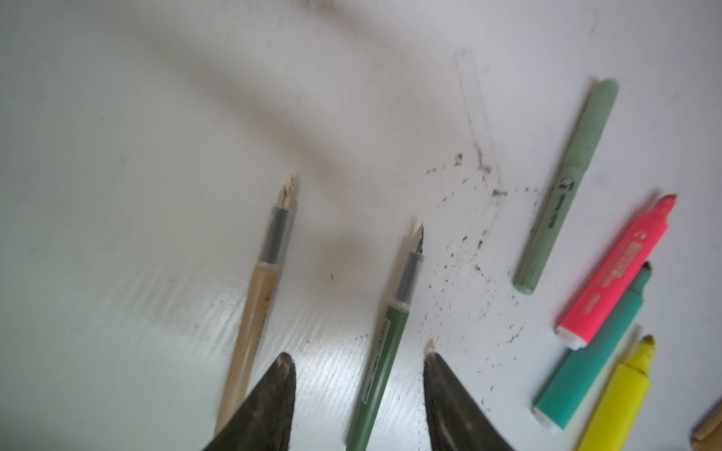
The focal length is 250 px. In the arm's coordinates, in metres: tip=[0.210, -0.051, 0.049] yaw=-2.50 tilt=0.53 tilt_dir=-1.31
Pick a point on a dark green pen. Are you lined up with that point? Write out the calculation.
Dark green pen: pixel (390, 332)
Going straight down, the gripper lands at: (340, 327)
Offset right in the image: about 0.028 m
Offset up in the image: about -0.003 m
Image right, in the arm's axes = (cos(yaw), sin(yaw)) = (cos(-2.50), sin(-2.50)) = (-0.801, -0.598)
Image up, in the arm's axes = (-sin(yaw), cos(yaw)) = (0.598, -0.801)
Move = offset right * image right + offset up * image up = 0.028 * (-0.801, -0.598) + (-0.003) * (0.598, -0.801) = (-0.024, -0.014) m
New position = tip + move = (0.210, -0.051) + (-0.024, -0.014) = (0.186, -0.065) m
Length of the move = sqrt((-0.024)^2 + (-0.014)^2) = 0.028 m
Lined up (within 0.02 m)? 0.028 >= 0.02, so no
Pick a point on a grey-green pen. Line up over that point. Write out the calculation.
Grey-green pen: pixel (566, 187)
Going straight down, the gripper lands at: (340, 327)
Offset right in the image: about 0.136 m
Offset up in the image: about 0.073 m
Image right, in the arm's axes = (cos(yaw), sin(yaw)) = (cos(-2.50), sin(-2.50)) = (-0.801, -0.598)
Image up, in the arm's axes = (-sin(yaw), cos(yaw)) = (0.598, -0.801)
Move = offset right * image right + offset up * image up = 0.136 * (-0.801, -0.598) + 0.073 * (0.598, -0.801) = (-0.065, -0.140) m
New position = tip + move = (0.210, -0.051) + (-0.065, -0.140) = (0.145, -0.191) m
Length of the move = sqrt((-0.065)^2 + (-0.140)^2) = 0.154 m
Lined up to begin with (within 0.02 m)? 0.154 >= 0.02, so no
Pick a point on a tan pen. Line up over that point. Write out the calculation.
Tan pen: pixel (254, 312)
Going straight down, the gripper lands at: (340, 327)
Offset right in the image: about -0.042 m
Offset up in the image: about 0.012 m
Image right, in the arm's axes = (cos(yaw), sin(yaw)) = (cos(-2.50), sin(-2.50)) = (-0.801, -0.598)
Image up, in the arm's axes = (-sin(yaw), cos(yaw)) = (0.598, -0.801)
Move = offset right * image right + offset up * image up = -0.042 * (-0.801, -0.598) + 0.012 * (0.598, -0.801) = (0.041, 0.016) m
New position = tip + move = (0.210, -0.051) + (0.041, 0.016) = (0.251, -0.035) m
Length of the move = sqrt(0.041^2 + 0.016^2) = 0.044 m
Lined up to begin with (within 0.02 m)? 0.044 >= 0.02, so no
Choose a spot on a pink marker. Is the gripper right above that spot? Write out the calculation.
Pink marker: pixel (613, 269)
Going straight down, the gripper lands at: (340, 327)
Offset right in the image: about 0.171 m
Offset up in the image: about 0.026 m
Image right, in the arm's axes = (cos(yaw), sin(yaw)) = (cos(-2.50), sin(-2.50)) = (-0.801, -0.598)
Image up, in the arm's axes = (-sin(yaw), cos(yaw)) = (0.598, -0.801)
Move = offset right * image right + offset up * image up = 0.171 * (-0.801, -0.598) + 0.026 * (0.598, -0.801) = (-0.121, -0.123) m
New position = tip + move = (0.210, -0.051) + (-0.121, -0.123) = (0.089, -0.174) m
Length of the move = sqrt((-0.121)^2 + (-0.123)^2) = 0.173 m
Lined up (within 0.02 m)? 0.173 >= 0.02, so no
